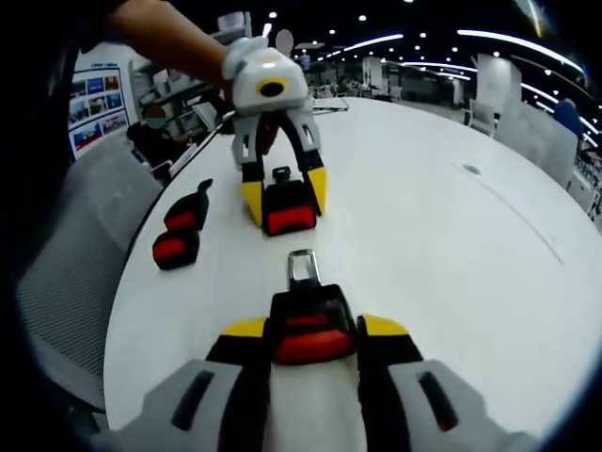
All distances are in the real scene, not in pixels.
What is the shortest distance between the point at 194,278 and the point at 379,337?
0.168 m

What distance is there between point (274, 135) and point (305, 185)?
0.090m

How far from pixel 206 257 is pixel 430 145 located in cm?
51.3

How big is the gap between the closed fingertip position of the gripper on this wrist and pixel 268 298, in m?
0.040

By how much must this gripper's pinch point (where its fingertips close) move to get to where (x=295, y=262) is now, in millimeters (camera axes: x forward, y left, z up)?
(41, 13, 35)

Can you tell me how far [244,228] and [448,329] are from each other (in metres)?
0.220

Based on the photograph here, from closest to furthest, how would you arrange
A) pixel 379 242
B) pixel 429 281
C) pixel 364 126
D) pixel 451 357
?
pixel 451 357 < pixel 429 281 < pixel 379 242 < pixel 364 126

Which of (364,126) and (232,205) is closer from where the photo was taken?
(232,205)

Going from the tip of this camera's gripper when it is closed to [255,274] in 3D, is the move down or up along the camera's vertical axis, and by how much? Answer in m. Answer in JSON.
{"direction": "up", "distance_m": 0.023}

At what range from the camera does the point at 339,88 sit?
4.030 metres

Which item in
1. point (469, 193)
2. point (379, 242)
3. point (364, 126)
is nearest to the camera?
point (379, 242)

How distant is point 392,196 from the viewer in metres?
0.232

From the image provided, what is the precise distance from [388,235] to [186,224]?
22.5cm

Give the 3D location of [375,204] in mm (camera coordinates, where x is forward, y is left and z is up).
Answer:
(222, -82, 30)

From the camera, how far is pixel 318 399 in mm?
86

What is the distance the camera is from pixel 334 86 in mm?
4016

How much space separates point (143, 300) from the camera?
0.476 ft

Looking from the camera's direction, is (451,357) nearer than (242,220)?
Yes

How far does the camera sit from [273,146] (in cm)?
44.7

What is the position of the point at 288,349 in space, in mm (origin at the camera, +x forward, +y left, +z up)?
(94, 10, -66)

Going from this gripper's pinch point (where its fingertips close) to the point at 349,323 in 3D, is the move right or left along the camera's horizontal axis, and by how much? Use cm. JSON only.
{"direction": "right", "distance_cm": 2.1}

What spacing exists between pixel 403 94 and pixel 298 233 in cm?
609.0

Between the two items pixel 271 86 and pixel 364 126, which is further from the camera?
pixel 364 126

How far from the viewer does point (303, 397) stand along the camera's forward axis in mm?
87

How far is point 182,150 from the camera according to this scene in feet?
2.423

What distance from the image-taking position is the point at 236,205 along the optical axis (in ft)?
0.836

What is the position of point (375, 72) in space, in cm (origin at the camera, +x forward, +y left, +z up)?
(397.4, -194.2, 440.0)
